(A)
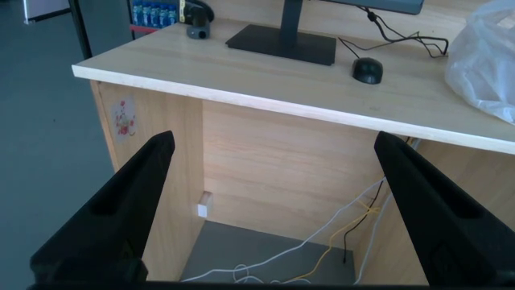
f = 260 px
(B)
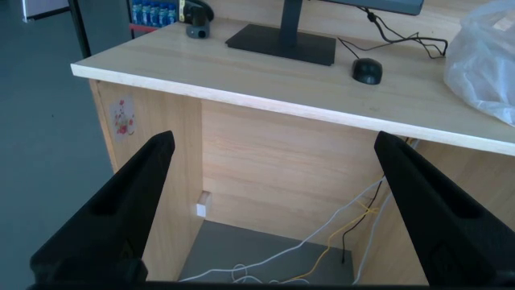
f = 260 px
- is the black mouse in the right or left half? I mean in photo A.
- Right.
